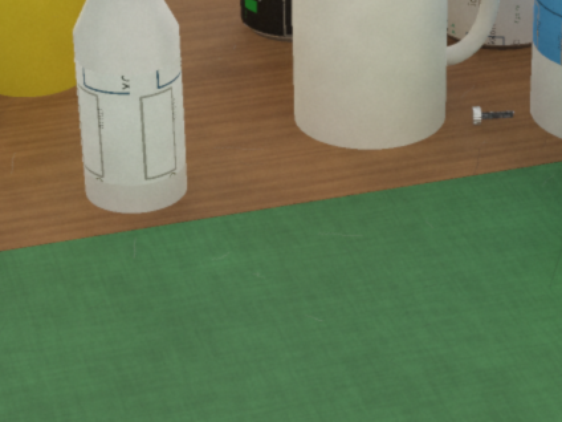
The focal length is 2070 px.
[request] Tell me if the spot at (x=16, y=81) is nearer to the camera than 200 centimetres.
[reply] yes
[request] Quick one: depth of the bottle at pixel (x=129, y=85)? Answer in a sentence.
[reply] The picture puts the bottle at pixel (x=129, y=85) at a depth of 95.8 centimetres.
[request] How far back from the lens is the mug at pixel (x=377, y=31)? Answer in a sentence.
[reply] The mug at pixel (x=377, y=31) lies at roughly 101.1 centimetres from the camera.
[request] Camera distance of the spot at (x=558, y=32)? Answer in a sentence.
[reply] Seen from the camera, the spot at (x=558, y=32) lies at a depth of 102.4 centimetres.
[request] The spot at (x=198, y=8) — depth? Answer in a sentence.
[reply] Seen from the camera, the spot at (x=198, y=8) lies at a depth of 120.3 centimetres.
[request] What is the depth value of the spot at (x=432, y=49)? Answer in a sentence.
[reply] The range from the camera to the spot at (x=432, y=49) is 103.2 centimetres.
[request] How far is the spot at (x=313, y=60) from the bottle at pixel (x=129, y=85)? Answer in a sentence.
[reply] The straight-line distance between the spot at (x=313, y=60) and the bottle at pixel (x=129, y=85) is 11.6 centimetres.
